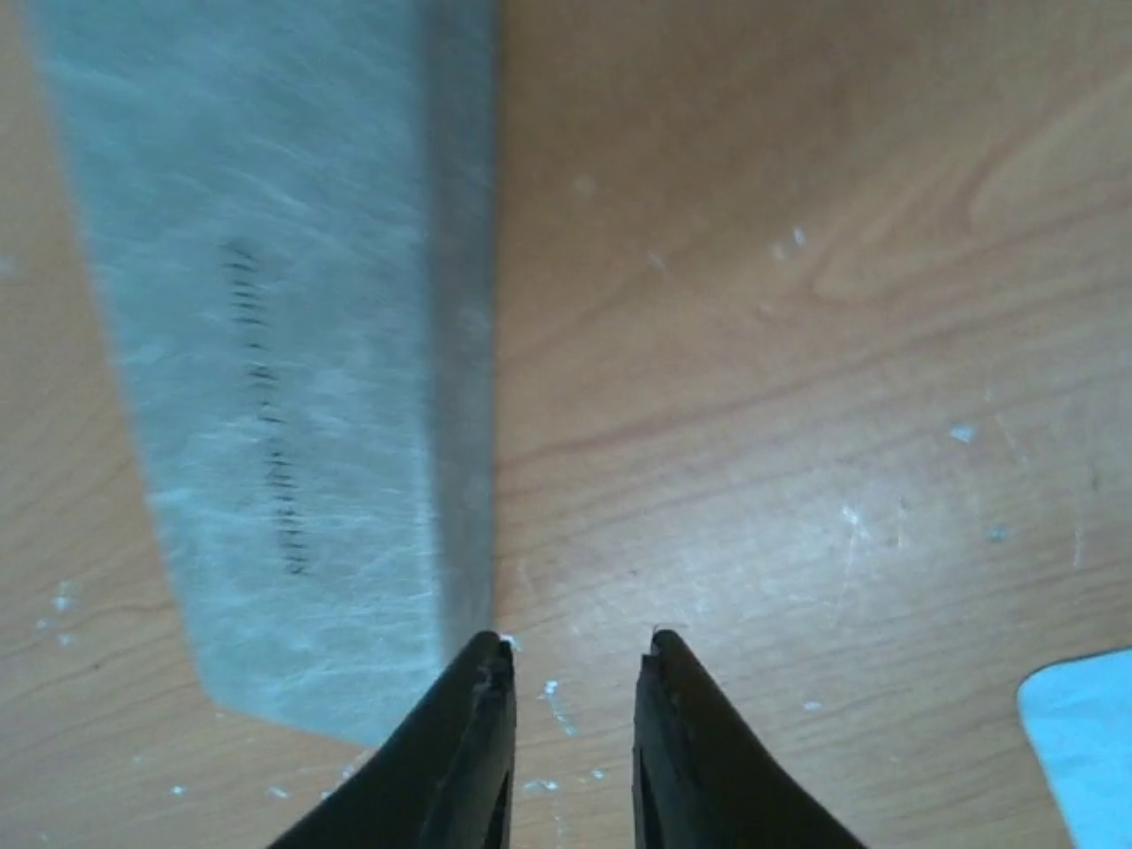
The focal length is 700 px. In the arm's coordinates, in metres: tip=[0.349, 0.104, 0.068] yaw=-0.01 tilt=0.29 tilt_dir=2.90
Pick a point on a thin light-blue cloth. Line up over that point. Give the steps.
Thin light-blue cloth: at (1074, 703)
Where the gripper would land: (653, 465)
Error right in the picture ≈ 0.090 m
Error up in the picture ≈ -0.046 m
Picture right, in the arm's axes = (cos(yaw), sin(yaw)) = (cos(-0.01), sin(-0.01)) = (1.000, -0.010)
Picture up, in the arm's axes = (-sin(yaw), cos(yaw)) = (0.010, 1.000)
Move = error right × picture right + error up × picture up = 0.090 × (1.000, -0.010) + (-0.046) × (0.010, 1.000) = (0.090, -0.047) m
Goal = tip + move = (0.349, 0.104) + (0.090, -0.047) = (0.439, 0.057) m
Distance to move = √(0.090² + (-0.047)²) = 0.102 m
Lined up before moving (within 0.02 m)? 0.102 ≥ 0.02, so no
